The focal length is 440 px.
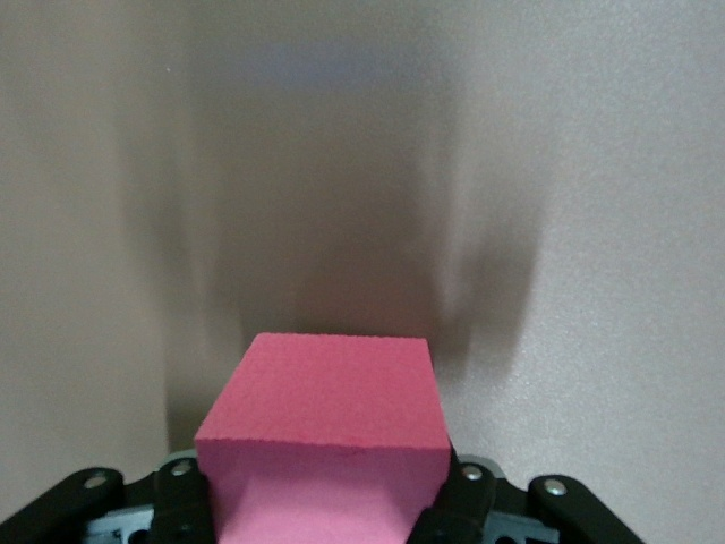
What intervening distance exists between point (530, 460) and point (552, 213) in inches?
3.49

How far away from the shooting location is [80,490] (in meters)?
0.102

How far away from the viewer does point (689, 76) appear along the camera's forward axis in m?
0.119

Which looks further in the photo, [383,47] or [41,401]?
[41,401]

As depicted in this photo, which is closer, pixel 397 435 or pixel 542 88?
pixel 397 435

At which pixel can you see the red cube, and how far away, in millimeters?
(324, 421), 110 millimeters

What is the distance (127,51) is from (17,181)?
70 mm

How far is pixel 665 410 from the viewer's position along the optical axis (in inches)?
5.65

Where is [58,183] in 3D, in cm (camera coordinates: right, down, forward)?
(-11.6, -3.5, 16.4)

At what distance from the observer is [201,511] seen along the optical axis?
3.54 inches

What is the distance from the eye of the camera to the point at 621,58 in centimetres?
12.1

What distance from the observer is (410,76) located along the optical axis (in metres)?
0.132

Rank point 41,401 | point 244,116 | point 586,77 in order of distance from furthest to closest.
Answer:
point 41,401 > point 244,116 > point 586,77

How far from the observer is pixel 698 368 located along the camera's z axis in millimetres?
138

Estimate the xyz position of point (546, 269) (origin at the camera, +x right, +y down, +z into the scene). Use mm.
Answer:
(57, -2, 139)

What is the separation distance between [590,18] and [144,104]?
142mm

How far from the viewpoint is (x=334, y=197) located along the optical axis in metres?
0.146

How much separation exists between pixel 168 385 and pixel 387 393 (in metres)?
0.105
